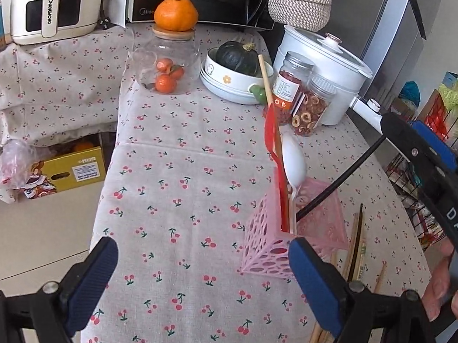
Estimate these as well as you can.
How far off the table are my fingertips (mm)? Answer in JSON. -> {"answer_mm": 116}
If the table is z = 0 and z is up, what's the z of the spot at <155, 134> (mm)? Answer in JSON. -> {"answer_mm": 0}
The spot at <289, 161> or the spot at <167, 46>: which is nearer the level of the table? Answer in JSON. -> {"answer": "spot at <167, 46>"}
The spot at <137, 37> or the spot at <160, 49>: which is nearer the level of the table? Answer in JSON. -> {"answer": "spot at <137, 37>"}
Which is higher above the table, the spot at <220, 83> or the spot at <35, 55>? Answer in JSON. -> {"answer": "spot at <35, 55>"}
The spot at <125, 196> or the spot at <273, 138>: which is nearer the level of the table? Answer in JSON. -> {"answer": "spot at <125, 196>"}
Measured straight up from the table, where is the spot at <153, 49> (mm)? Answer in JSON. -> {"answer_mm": 90}
